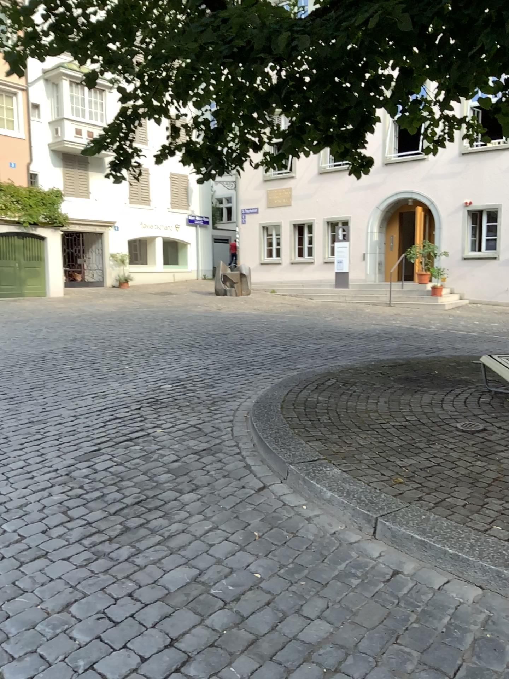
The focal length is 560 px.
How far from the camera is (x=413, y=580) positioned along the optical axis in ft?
8.00

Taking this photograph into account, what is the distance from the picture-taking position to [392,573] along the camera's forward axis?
251cm

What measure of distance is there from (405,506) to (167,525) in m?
1.27

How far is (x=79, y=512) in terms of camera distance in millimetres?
3188

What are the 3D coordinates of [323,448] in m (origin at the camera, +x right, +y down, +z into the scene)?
(0.47, 0.77, 3.92)

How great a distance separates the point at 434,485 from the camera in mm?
3258

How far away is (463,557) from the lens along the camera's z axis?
2521mm

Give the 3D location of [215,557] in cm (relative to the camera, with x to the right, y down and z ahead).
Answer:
(-19, 105, 269)

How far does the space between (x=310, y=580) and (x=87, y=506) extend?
1441 mm

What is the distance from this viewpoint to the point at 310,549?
273cm

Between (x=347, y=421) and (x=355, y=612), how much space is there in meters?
2.35

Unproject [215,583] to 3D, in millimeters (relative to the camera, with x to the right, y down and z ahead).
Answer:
(-179, 1079, 2473)

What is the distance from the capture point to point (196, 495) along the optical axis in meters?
3.38

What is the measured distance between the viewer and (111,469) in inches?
150

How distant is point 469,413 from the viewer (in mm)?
4703

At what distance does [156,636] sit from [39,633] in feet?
1.50
